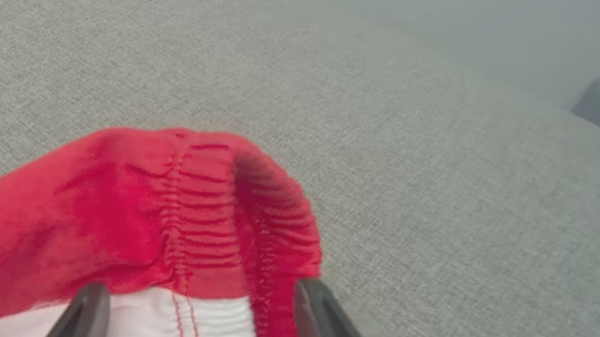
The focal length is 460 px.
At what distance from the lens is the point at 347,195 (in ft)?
0.587

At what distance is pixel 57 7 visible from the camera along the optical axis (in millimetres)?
245

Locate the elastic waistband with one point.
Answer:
[206, 197]

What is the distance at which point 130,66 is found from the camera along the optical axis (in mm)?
211

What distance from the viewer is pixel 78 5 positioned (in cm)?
24.8

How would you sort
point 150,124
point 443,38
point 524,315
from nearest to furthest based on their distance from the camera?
point 524,315 → point 150,124 → point 443,38

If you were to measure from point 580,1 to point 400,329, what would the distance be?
403 millimetres

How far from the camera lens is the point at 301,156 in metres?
0.188

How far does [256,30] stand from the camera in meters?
0.241

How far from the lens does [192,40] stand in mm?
229

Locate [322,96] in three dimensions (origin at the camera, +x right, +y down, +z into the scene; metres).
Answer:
(0.009, -0.030, 0.215)

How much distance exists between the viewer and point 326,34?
0.815 feet

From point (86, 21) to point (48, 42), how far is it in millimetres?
24

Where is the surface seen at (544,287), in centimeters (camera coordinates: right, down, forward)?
(7.9, 4.0, 16.5)

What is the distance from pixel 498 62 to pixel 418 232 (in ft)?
1.288

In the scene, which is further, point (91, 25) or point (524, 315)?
point (91, 25)

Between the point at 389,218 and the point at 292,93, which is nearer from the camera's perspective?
the point at 389,218
